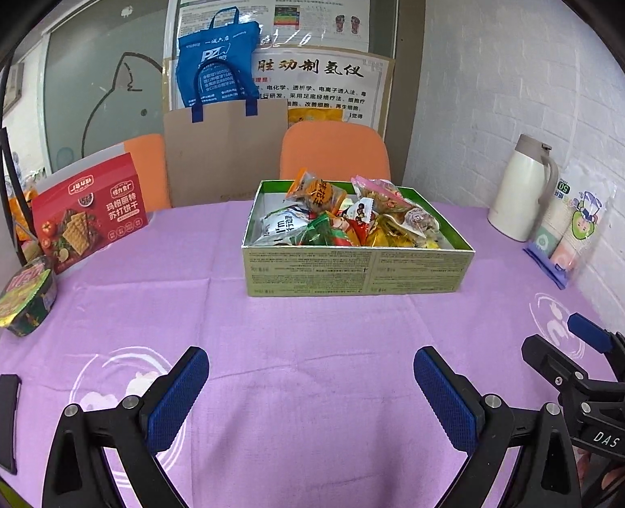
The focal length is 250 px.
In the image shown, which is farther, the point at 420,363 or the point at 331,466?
the point at 331,466

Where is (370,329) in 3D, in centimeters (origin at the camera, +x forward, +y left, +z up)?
(25.0, -6.1, -7.9)

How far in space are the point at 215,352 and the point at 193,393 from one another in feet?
0.478

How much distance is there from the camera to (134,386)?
167 mm

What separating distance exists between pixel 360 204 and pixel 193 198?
2.257ft

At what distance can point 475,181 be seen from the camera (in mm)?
683

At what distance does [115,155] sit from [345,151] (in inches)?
24.84

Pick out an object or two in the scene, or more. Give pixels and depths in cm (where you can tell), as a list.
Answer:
- green cardboard box (350, 270): 26.6 cm
- red cracker box (87, 211)
- white thermos (520, 186)
- round noodle bowl (22, 292)

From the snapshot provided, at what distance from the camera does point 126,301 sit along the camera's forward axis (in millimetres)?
252

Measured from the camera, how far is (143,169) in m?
0.710

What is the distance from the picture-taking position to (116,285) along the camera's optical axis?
0.897ft

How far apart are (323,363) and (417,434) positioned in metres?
0.110

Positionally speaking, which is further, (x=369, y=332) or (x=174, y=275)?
(x=174, y=275)

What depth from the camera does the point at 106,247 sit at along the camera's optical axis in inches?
13.75

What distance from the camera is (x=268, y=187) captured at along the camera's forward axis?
413 millimetres

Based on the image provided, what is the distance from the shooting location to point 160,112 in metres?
0.824

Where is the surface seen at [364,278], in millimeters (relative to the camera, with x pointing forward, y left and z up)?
(275, -59, -27)
